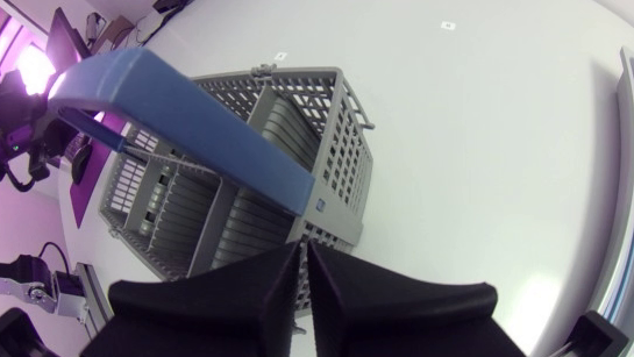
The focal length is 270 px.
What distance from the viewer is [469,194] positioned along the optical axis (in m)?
0.20

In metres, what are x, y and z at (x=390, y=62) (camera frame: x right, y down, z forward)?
(0.084, -0.132, 0.273)

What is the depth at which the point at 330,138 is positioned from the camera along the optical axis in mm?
142

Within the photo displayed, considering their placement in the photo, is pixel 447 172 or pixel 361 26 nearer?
pixel 447 172

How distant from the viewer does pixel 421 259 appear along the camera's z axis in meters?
0.19

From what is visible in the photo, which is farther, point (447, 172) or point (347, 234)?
point (447, 172)

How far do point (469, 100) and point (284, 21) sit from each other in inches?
12.52

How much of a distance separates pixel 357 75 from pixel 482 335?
28.8 cm

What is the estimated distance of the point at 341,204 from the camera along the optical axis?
0.538 feet

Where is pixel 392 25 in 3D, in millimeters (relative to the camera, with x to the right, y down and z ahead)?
(100, -199, 294)

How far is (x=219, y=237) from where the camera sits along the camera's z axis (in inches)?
6.32

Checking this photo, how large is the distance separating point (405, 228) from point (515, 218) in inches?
3.90

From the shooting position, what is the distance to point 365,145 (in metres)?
0.20

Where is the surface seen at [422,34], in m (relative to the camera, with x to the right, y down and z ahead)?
(0.131, -0.176, 0.271)

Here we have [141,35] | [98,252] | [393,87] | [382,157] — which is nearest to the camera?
[382,157]

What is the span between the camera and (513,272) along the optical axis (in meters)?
0.16

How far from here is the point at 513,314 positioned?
0.477ft

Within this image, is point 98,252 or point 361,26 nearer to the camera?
point 361,26

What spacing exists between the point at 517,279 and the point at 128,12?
2234 millimetres

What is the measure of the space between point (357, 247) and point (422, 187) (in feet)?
0.25

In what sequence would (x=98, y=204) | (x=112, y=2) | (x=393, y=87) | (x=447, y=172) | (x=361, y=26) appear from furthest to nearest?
(x=112, y=2)
(x=98, y=204)
(x=361, y=26)
(x=393, y=87)
(x=447, y=172)

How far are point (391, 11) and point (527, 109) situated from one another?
224 millimetres

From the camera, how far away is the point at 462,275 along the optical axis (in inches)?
6.94
